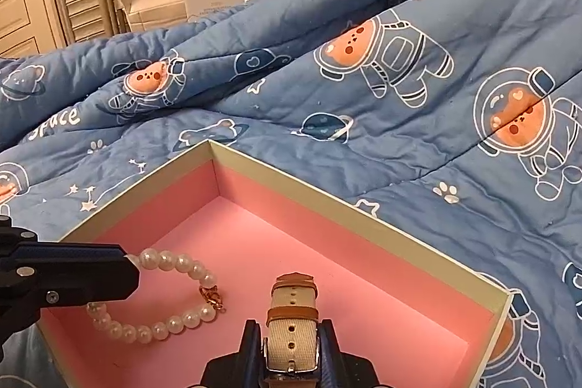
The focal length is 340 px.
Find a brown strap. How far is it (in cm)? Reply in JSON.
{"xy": [282, 312], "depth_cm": 11.7}
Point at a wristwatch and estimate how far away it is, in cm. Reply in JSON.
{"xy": [288, 377], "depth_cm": 10.8}
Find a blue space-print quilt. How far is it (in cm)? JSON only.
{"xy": [519, 105], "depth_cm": 19.5}
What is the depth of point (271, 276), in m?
0.199
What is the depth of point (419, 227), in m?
0.214
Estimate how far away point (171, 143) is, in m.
0.288
